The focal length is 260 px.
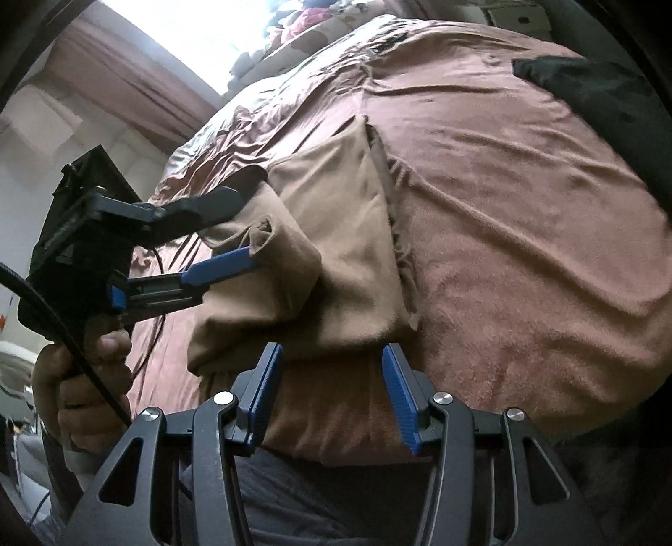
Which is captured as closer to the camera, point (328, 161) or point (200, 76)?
point (328, 161)

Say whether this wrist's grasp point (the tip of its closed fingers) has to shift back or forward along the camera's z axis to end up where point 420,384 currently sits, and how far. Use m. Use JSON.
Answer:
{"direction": "back", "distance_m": 0.042}

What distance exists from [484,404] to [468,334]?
0.047 meters

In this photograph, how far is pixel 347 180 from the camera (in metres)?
0.273

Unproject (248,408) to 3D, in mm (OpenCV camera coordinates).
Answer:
(-27, 39, 77)

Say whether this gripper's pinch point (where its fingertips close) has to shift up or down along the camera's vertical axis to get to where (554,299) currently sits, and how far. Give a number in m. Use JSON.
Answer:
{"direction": "up", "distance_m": 0.028}

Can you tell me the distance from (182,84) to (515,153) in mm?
1842

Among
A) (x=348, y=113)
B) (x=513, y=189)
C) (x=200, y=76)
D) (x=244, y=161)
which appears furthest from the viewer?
(x=200, y=76)

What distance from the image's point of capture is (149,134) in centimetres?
129.8

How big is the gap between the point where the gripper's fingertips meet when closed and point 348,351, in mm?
62

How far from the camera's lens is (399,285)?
0.188 metres

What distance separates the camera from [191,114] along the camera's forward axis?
4.277 ft

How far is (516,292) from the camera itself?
14.6 centimetres

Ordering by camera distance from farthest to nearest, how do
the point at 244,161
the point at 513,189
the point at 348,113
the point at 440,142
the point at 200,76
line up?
the point at 200,76, the point at 244,161, the point at 348,113, the point at 440,142, the point at 513,189

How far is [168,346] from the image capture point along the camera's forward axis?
0.377 m

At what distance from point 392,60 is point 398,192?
1.559 feet

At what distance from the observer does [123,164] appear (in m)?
1.288

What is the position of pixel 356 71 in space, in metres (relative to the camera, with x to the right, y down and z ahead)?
(0.059, -0.509, 0.482)

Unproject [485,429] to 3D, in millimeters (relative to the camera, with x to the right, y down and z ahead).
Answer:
(48, 45, 65)

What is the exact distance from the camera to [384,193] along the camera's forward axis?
232 millimetres

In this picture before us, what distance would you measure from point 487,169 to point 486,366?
6.70 inches

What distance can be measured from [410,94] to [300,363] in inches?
15.94

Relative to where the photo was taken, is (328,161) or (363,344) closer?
(363,344)

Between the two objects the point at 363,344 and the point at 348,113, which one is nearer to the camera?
the point at 363,344

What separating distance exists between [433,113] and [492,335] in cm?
28.5

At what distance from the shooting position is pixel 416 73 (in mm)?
358

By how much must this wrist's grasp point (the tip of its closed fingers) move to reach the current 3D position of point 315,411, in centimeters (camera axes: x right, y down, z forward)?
(-1.3, 5.7, 5.7)
